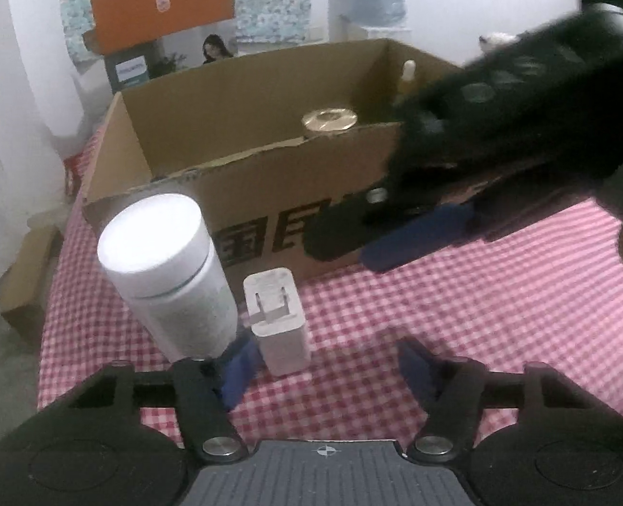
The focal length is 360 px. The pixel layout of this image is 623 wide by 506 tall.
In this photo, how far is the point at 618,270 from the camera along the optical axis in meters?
0.239

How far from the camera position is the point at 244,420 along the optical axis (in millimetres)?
191

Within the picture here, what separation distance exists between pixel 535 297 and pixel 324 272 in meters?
0.161

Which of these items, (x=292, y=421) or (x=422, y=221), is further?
(x=292, y=421)

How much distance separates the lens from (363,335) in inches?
8.90

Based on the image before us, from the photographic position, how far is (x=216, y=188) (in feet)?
0.587

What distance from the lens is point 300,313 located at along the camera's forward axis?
18.7 cm

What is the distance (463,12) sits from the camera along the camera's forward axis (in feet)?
5.521

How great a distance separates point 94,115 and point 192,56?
2.850 feet

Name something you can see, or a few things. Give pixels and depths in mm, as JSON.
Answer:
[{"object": "white charger", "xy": [276, 320], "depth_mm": 185}, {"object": "cardboard box", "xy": [250, 177], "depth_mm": 182}]

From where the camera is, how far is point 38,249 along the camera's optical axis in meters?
0.763

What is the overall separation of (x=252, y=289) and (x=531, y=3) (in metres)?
2.748

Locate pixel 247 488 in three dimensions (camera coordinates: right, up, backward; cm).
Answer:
(-1.1, -3.9, -5.0)

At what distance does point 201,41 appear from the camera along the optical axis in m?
0.975

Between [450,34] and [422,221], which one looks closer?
[422,221]

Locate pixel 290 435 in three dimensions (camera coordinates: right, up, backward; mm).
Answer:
(-12, -101, -182)

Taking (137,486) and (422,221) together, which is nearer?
(137,486)

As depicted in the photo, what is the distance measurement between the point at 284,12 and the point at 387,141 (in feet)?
5.749
